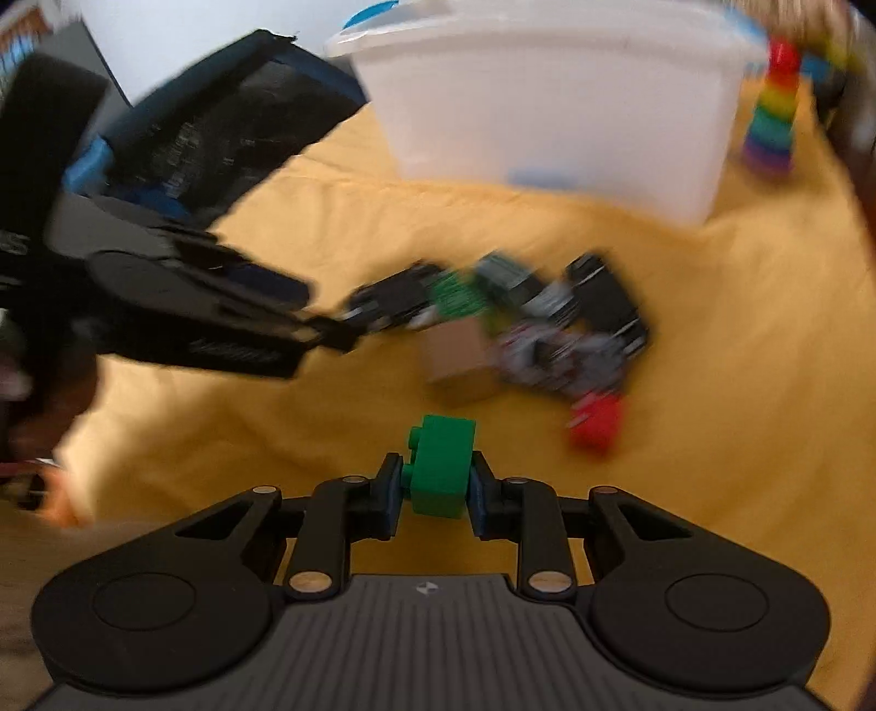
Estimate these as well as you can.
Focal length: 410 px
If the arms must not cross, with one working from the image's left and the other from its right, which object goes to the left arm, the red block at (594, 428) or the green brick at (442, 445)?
The green brick.
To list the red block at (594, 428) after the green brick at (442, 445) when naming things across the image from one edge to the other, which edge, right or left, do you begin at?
Left.
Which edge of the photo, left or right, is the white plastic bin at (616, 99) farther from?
Left.
